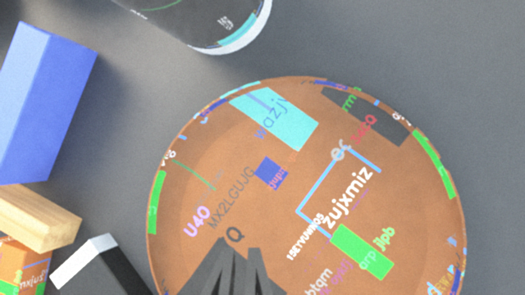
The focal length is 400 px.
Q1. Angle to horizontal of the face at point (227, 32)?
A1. 90 deg

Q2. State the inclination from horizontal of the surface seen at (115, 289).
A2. 1 deg

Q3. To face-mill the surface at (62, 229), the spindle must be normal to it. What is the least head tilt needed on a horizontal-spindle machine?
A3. 0 deg

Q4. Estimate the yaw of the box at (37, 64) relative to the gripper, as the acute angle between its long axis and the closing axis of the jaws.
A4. 64 deg

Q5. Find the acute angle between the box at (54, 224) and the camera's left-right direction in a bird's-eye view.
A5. 24 deg

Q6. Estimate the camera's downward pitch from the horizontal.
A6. 76 deg

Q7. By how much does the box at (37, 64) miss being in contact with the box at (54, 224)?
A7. 1.2 cm

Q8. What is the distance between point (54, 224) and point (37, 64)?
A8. 9.9 cm

